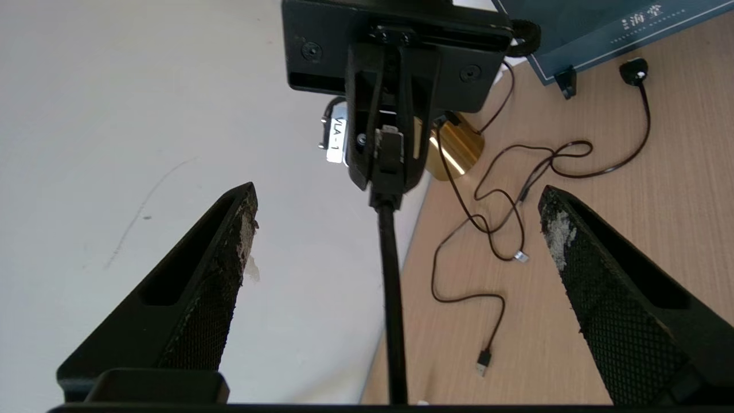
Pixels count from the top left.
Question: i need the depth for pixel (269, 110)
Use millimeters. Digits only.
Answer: 518

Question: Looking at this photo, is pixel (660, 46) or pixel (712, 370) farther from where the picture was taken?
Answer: pixel (660, 46)

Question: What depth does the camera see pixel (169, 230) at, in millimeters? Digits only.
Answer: 405

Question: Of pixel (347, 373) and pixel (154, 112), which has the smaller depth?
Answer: pixel (154, 112)

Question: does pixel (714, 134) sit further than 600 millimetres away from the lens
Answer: nope

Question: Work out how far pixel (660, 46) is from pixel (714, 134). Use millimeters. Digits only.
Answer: 175

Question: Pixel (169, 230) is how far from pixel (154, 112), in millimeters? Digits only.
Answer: 136

